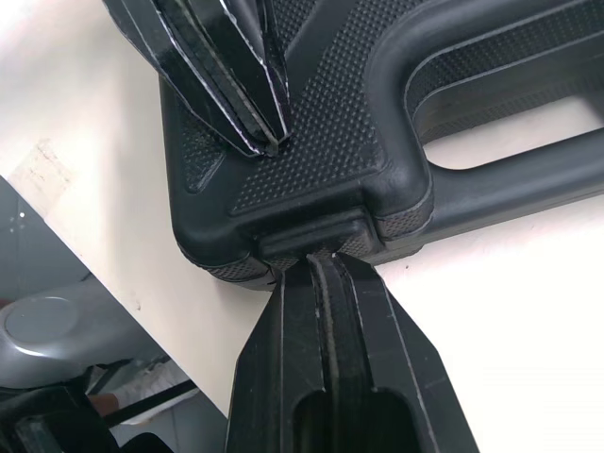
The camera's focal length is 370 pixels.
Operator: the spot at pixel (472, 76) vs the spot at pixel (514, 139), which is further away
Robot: the spot at pixel (514, 139)
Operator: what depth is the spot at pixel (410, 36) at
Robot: 0.087 m
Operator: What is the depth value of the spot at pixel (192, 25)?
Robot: 0.076 m
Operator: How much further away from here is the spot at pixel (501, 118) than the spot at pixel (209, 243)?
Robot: 0.031 m
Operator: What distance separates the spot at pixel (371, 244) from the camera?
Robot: 0.096 m
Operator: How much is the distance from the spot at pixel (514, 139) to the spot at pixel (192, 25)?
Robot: 0.105 m
